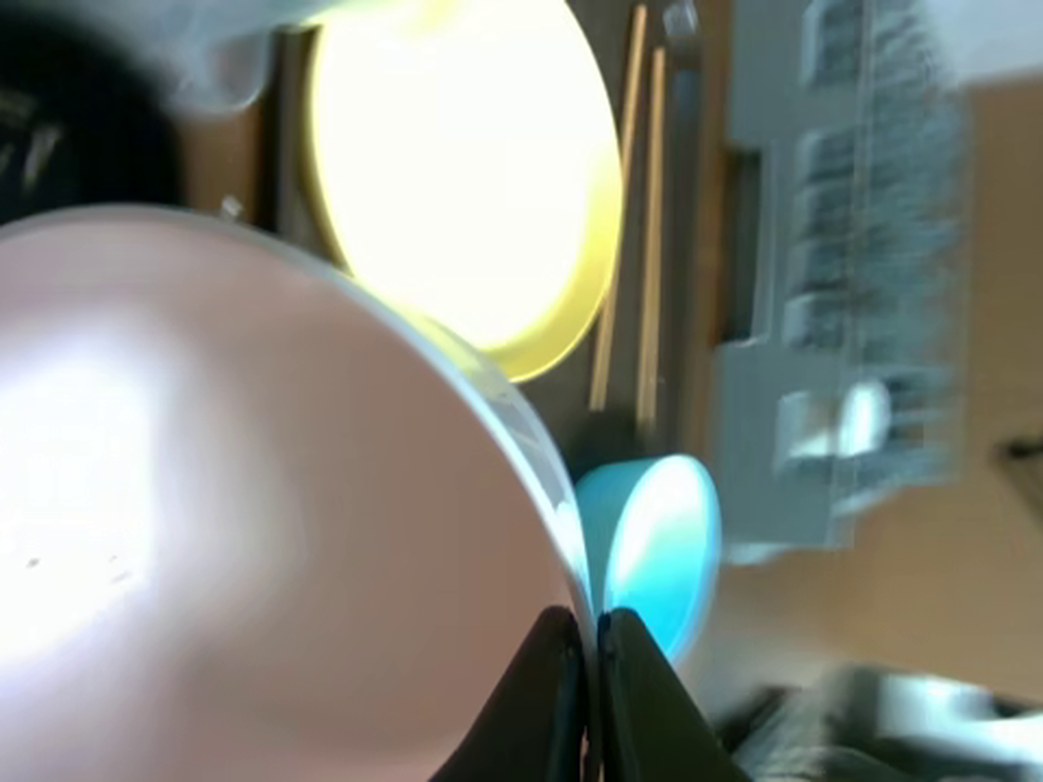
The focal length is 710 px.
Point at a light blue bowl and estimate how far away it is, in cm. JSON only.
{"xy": [622, 496], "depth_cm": 35.5}
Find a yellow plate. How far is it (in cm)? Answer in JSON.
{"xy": [461, 144], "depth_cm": 30.1}
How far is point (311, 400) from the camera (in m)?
0.118
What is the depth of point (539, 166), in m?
0.345
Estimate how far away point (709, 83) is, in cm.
50.7
